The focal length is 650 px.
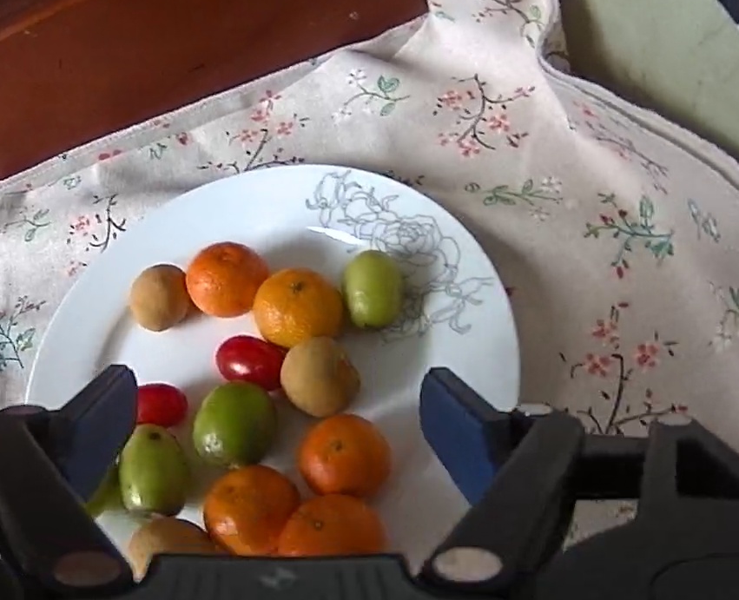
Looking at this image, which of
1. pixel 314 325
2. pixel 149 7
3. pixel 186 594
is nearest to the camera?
pixel 186 594

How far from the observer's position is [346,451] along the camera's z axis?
207mm

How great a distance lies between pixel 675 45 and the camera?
0.183 m

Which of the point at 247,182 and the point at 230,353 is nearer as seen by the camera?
the point at 230,353

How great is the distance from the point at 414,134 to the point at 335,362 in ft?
0.445

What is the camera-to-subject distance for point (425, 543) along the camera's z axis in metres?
0.201

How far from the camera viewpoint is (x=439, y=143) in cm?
30.7

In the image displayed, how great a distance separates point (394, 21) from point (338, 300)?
17.8cm

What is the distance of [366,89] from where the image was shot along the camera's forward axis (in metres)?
0.322

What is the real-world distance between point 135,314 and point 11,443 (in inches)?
7.56

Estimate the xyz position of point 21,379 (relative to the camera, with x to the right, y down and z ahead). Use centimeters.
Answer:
(-16.5, 4.2, 27.8)

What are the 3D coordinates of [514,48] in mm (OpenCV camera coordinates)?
(76, -124, 303)

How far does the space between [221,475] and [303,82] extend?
215 millimetres

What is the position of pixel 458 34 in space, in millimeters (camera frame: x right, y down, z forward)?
(50, -140, 323)

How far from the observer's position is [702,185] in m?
0.186

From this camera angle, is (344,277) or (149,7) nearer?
(344,277)

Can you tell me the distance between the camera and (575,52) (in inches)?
10.12

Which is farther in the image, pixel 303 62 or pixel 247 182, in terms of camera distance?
pixel 303 62

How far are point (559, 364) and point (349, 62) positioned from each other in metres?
0.194

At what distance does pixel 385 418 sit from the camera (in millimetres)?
235

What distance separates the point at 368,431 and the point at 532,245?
106mm

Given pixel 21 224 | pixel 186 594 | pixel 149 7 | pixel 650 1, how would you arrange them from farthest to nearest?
pixel 21 224
pixel 149 7
pixel 650 1
pixel 186 594

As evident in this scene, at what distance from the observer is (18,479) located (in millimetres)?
71
